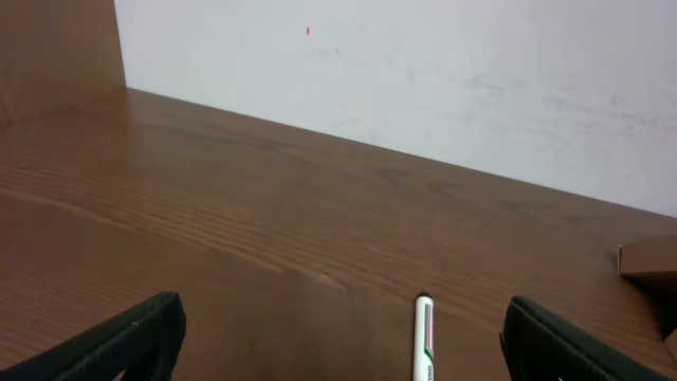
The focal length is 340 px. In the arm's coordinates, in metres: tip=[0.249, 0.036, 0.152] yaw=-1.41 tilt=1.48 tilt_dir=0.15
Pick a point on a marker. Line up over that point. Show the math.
Marker: at (424, 319)
Where the gripper would land: below the picture
Error right in the picture ≈ 0.099 m
Error up in the picture ≈ 0.131 m
Picture right, in the arm's axes = (cos(yaw), sin(yaw)) = (cos(-1.41), sin(-1.41)) = (0.160, -0.987)
Picture up, in the arm's axes = (-sin(yaw), cos(yaw)) = (0.987, 0.160)
Move = error right · picture right + error up · picture up = 0.099 · (0.160, -0.987) + 0.131 · (0.987, 0.160) = (0.145, -0.077) m
Goal = tip + move = (0.249, 0.036) + (0.145, -0.077) = (0.394, -0.041) m
Distance to move = √(0.145² + (-0.077)²) = 0.164 m
Lined up already (within 0.02 m)? 0.164 ≥ 0.02, so no
